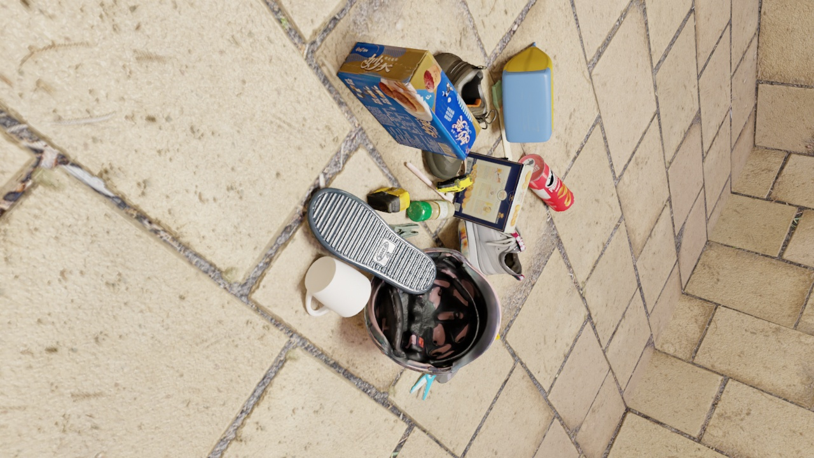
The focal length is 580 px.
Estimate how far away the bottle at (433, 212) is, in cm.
116.4
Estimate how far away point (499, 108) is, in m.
1.297
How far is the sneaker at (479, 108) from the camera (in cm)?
108.6
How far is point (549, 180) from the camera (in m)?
1.431
